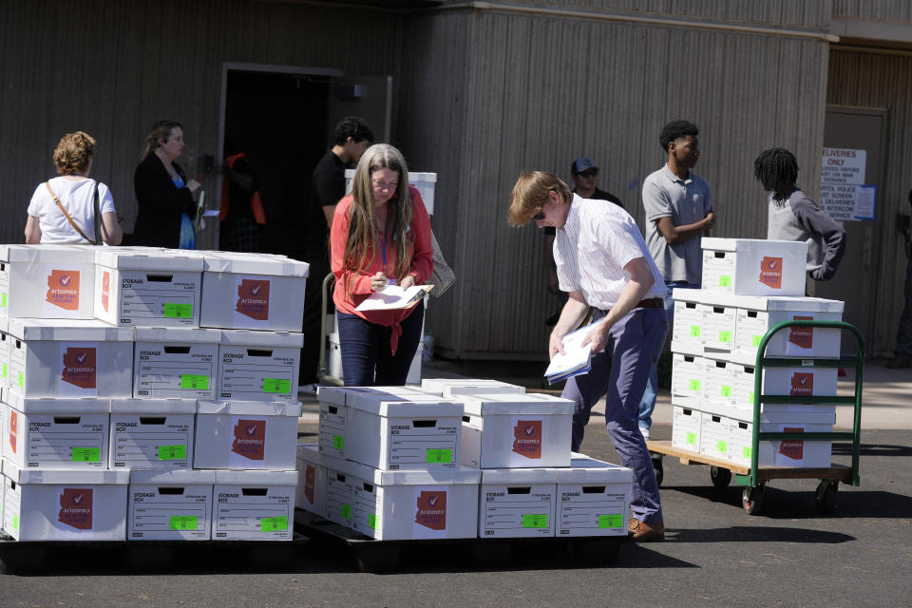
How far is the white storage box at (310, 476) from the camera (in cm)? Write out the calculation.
Edges: (311, 444), (310, 512)
Real span ≈ 34.1 cm
Span in pixels = √((311 − 310)² + (512 − 444)²) = 68 px
Focal length ≈ 1410 px
Distance = focal length × real span / span in pixels = 1410 × 34.1 / 68 = 707.1 cm
